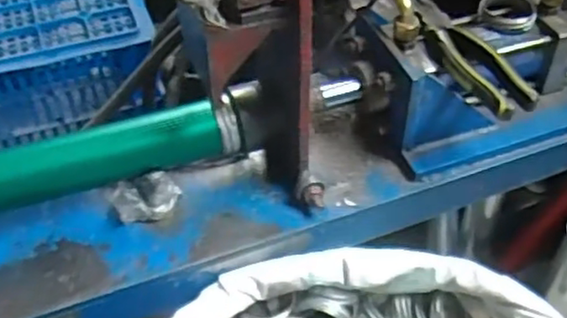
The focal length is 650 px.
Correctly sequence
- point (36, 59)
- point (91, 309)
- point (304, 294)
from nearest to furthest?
point (91, 309) → point (304, 294) → point (36, 59)

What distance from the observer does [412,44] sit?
0.612 meters

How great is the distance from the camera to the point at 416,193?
24.82 inches

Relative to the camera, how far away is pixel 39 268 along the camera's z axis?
0.575 meters

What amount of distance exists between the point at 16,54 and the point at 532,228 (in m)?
0.837

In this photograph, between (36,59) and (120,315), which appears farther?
(36,59)

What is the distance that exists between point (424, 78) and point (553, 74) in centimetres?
18.9

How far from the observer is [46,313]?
0.546 m

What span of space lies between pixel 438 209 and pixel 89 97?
0.615m

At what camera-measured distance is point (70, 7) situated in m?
1.051

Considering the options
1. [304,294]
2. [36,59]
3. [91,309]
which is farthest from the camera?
[36,59]

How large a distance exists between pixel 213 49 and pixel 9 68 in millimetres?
574

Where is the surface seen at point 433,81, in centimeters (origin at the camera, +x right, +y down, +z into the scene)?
(13.8, -7.1, 59.1)

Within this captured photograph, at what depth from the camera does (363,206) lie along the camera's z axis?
615 mm

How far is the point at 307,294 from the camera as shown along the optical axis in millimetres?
625

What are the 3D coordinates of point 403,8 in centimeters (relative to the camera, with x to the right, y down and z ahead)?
(11.3, -14.2, 60.2)

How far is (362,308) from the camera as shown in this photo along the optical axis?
636 mm

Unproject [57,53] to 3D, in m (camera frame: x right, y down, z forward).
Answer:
(-0.328, -0.156, 0.986)

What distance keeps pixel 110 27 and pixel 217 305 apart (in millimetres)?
571

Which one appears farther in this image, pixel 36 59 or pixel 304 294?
pixel 36 59

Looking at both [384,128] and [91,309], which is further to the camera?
[384,128]

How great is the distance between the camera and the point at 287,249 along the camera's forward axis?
615 millimetres

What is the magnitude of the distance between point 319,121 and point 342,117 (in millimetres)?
24
